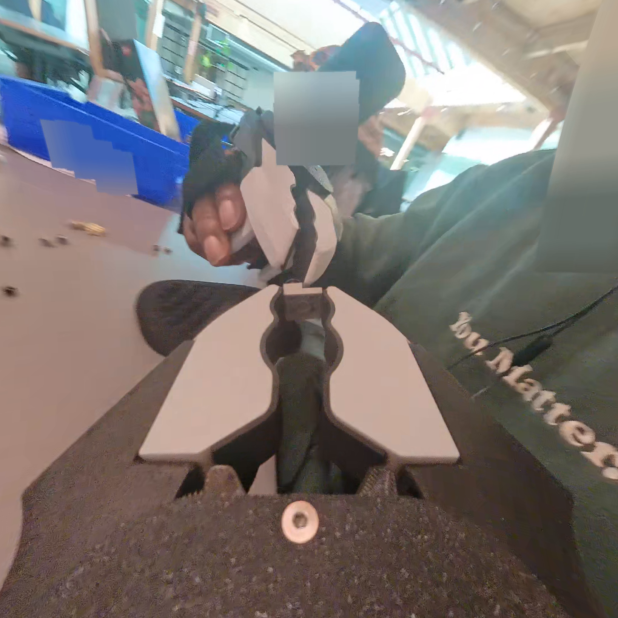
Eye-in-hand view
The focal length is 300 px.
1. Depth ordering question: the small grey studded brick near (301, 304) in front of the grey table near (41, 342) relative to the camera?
yes
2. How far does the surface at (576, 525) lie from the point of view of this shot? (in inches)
about 5.3 inches
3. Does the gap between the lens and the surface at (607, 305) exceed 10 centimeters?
yes
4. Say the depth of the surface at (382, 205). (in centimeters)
about 105.8 centimeters
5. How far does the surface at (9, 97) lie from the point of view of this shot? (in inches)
about 19.3 inches
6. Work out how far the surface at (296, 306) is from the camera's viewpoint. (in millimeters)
about 130 millimeters
